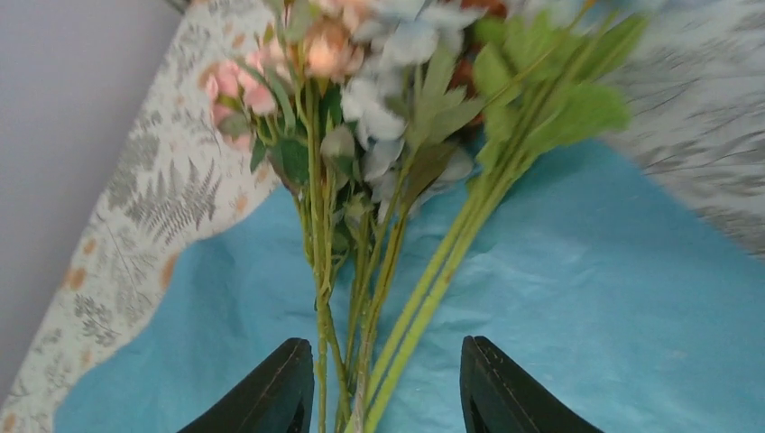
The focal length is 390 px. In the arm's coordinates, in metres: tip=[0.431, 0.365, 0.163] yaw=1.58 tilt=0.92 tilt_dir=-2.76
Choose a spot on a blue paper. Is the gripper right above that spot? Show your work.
Blue paper: at (603, 286)
Spot straight below the gripper: (510, 370)
Gap right in the image ≈ 0.054 m
Gap up in the image ≈ 0.042 m
Image right, in the arm's axes = (cos(yaw), sin(yaw)) = (cos(1.58), sin(1.58)) = (-0.009, 1.000)
Image up, in the arm's axes = (-sin(yaw), cos(yaw)) = (-1.000, -0.009)
Move = gap right × image right + gap up × image up = 0.054 × (-0.009, 1.000) + 0.042 × (-1.000, -0.009) = (-0.042, 0.054) m
Goal = tip + move = (0.431, 0.365) + (-0.042, 0.054) = (0.389, 0.419) m
Distance to move = √((-0.042)² + 0.054²) = 0.068 m
Lined up (within 0.02 m)? 0.068 ≥ 0.02, so no
